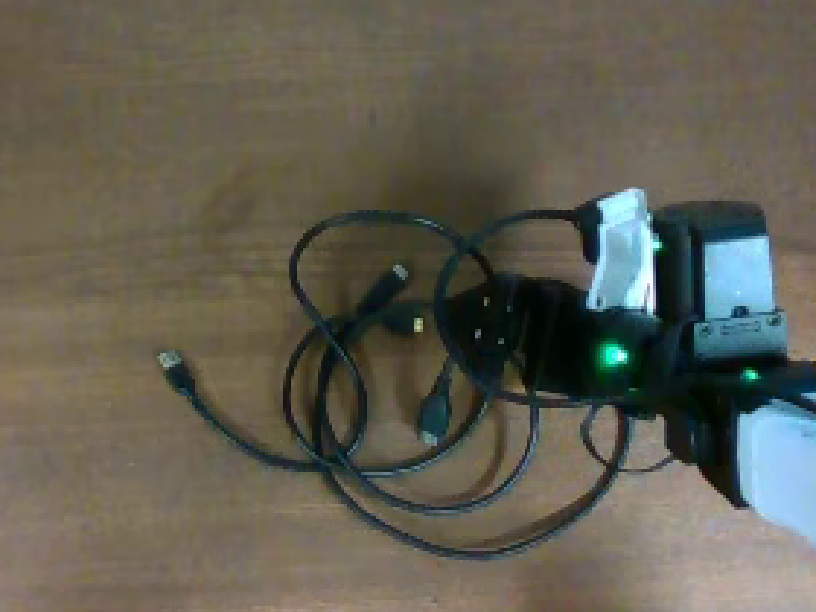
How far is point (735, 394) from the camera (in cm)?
64.9
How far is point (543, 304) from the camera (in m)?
0.808
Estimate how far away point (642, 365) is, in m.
0.769
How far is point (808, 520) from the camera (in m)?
0.599
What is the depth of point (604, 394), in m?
0.802
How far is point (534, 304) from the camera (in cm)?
81.6
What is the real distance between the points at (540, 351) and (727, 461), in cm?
16.2
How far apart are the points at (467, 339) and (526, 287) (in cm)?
5.6
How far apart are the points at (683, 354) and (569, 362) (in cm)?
8.3
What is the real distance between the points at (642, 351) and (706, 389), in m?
0.105
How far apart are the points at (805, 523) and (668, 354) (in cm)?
16.5
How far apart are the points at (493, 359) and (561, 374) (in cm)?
4.1
